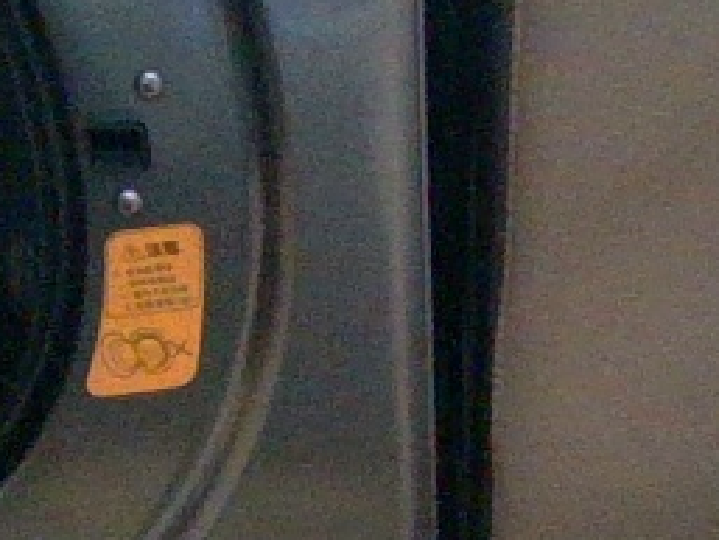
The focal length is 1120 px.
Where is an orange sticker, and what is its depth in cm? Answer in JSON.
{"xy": [152, 331], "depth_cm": 35.9}
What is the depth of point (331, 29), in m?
0.306
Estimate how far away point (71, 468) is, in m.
0.389
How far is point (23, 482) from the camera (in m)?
0.394
